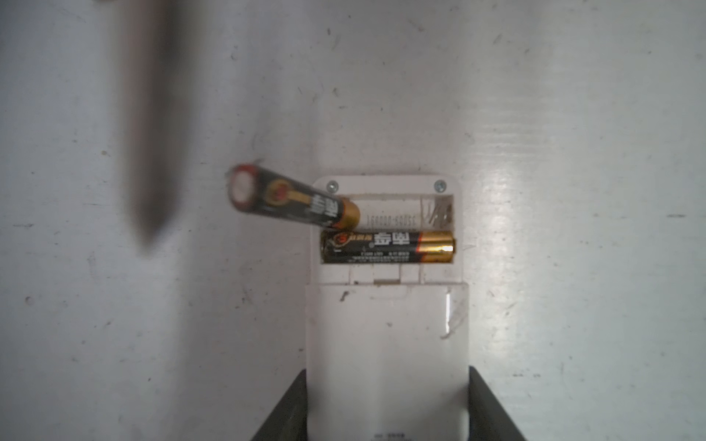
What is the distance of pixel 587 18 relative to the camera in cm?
9.3

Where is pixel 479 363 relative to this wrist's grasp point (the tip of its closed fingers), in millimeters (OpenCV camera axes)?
(40, -6, 3)

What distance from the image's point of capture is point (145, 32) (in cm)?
9.9

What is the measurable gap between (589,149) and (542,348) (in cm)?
7.3

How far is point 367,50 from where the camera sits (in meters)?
0.096

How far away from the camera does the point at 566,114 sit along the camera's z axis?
0.094m

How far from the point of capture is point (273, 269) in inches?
3.92

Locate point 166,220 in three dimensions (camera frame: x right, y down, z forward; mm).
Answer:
(-87, -7, 101)

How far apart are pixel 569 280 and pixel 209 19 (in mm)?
169

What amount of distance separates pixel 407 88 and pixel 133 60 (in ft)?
0.361

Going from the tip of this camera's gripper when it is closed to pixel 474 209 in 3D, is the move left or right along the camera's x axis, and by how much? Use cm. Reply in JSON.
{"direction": "right", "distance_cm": 3.8}

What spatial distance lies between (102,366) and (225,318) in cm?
5.7

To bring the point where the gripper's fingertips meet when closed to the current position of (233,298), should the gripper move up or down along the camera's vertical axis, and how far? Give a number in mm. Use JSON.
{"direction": "up", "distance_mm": 28}

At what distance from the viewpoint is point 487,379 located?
0.097m

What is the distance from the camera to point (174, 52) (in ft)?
0.325

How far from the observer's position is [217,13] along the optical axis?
9.8cm

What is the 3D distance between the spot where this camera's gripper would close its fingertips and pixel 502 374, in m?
0.049

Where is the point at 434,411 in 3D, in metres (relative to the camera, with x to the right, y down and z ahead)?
(0.016, 0.045, 0.071)

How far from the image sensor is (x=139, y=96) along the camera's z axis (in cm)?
10.0

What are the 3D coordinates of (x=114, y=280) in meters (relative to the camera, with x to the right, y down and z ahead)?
(-0.109, 0.015, 0.102)

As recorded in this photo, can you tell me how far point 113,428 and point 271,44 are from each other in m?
0.162

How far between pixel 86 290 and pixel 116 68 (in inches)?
3.35
